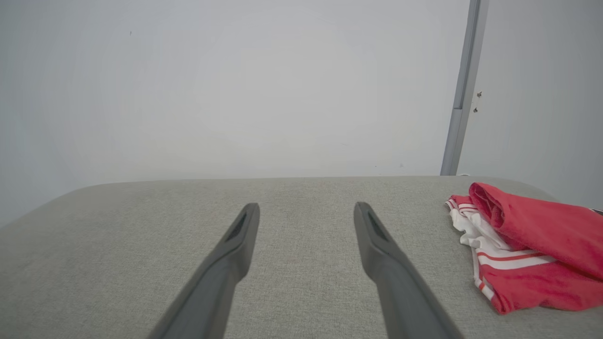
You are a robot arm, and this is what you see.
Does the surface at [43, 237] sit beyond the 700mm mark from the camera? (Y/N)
N
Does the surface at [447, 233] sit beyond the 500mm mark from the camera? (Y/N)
N
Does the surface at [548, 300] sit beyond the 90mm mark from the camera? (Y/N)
Y
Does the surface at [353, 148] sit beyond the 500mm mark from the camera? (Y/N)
Y
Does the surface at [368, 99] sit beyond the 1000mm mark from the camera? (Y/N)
N
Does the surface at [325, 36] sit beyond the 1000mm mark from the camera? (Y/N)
N
